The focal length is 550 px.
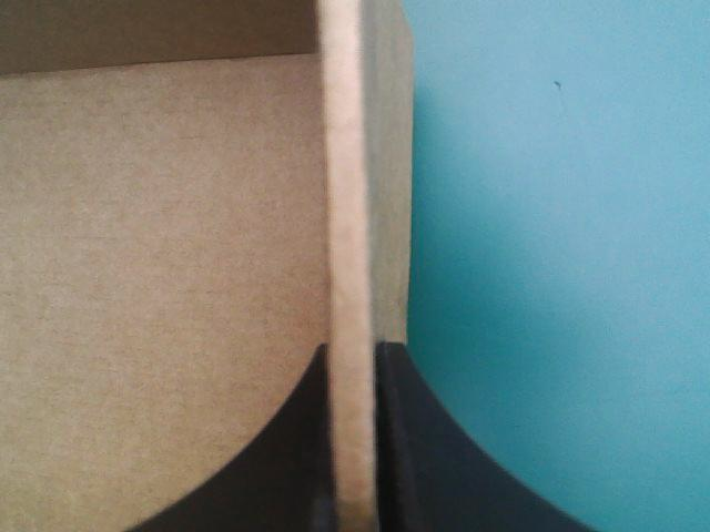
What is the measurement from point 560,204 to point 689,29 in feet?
0.228

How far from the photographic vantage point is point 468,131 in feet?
0.651

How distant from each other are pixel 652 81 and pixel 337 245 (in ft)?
0.514

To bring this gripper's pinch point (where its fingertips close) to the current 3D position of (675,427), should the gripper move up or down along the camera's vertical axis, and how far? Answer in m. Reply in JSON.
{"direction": "down", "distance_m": 0.031}

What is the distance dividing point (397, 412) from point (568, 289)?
0.124 m

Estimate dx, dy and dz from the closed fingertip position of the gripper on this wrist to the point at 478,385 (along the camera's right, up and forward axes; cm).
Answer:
(4.4, -2.0, 7.7)

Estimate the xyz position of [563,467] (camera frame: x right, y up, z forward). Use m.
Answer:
(0.073, -0.079, 0.193)

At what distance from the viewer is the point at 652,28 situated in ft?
0.606

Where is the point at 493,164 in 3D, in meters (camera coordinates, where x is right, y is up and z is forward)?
(0.050, 0.027, 0.197)

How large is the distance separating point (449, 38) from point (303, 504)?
0.176m

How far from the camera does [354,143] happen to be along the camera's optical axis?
0.077 meters

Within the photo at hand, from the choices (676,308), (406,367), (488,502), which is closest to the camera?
(488,502)

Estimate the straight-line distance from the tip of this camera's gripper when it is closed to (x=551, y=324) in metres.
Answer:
0.099

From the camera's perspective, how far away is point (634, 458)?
0.617 feet

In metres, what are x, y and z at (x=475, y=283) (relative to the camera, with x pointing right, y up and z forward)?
(0.044, -0.016, 0.199)

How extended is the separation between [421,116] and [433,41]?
2.7 centimetres

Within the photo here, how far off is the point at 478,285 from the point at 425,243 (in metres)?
0.024

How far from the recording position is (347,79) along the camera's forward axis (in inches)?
2.98

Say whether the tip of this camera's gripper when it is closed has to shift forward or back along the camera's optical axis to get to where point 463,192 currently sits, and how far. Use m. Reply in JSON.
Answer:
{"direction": "forward", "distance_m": 0.077}

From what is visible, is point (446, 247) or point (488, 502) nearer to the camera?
point (488, 502)

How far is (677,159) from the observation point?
0.603 feet

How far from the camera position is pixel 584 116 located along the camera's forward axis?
0.623 ft

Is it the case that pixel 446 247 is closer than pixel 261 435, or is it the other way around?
pixel 261 435

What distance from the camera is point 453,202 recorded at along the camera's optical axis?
20.0 cm

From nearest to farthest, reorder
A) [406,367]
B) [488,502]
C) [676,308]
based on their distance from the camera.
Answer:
[488,502], [406,367], [676,308]

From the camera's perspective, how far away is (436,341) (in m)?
0.202

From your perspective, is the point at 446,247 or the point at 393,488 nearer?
the point at 393,488
